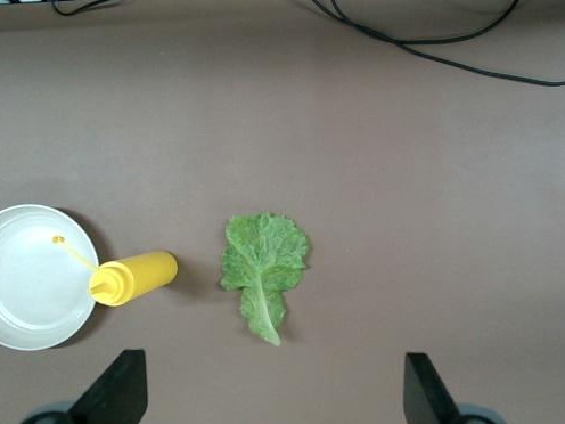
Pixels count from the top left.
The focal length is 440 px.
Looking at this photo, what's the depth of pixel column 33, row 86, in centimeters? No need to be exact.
64 centimetres
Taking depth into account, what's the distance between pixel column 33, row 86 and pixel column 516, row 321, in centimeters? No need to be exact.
74 centimetres
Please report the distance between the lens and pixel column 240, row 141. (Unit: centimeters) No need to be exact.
61 centimetres
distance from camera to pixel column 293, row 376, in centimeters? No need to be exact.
60 centimetres
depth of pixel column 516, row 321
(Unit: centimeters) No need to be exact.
56 centimetres
